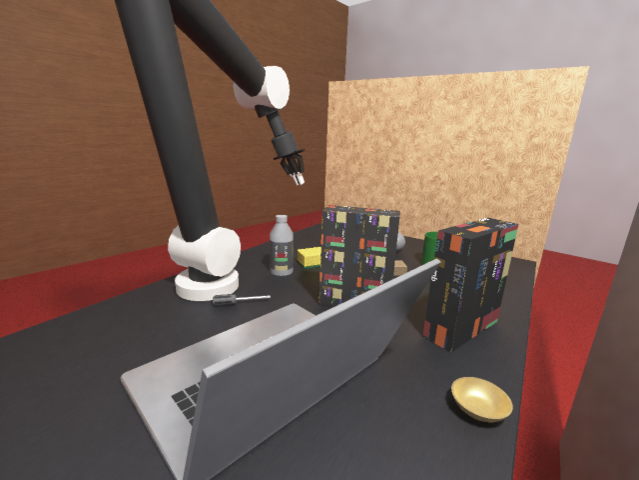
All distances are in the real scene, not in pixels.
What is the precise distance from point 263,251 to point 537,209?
2.835 feet

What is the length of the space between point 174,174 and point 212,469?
50.9cm

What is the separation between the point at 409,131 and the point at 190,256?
2.838ft

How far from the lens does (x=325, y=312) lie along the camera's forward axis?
1.040ft

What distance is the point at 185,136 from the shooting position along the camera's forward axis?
634 mm

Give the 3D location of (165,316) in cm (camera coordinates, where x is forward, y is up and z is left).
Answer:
(68.5, -15.6, 31.6)

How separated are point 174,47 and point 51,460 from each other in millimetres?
623

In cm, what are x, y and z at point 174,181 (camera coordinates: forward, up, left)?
(66.5, 11.6, 28.9)

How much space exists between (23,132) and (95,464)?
2619mm

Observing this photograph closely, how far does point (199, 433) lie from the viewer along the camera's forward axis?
279 millimetres

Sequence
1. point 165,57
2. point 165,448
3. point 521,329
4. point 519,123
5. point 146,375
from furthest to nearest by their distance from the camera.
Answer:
point 519,123, point 521,329, point 165,57, point 146,375, point 165,448

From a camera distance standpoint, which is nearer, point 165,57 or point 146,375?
point 146,375

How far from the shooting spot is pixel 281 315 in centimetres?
68.0

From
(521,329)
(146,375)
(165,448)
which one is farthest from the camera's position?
(521,329)

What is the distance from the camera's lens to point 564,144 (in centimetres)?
95.7

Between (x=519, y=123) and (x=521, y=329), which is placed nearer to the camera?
(x=521, y=329)

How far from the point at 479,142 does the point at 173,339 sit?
3.393ft

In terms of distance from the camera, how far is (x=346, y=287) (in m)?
0.721

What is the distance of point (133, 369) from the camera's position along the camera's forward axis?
1.689 feet

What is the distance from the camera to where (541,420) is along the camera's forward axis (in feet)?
4.165

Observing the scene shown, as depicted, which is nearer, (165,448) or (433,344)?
(165,448)

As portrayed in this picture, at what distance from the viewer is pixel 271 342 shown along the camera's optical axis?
27.1 centimetres

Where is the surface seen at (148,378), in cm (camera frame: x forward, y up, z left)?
(49.8, -20.6, 25.5)
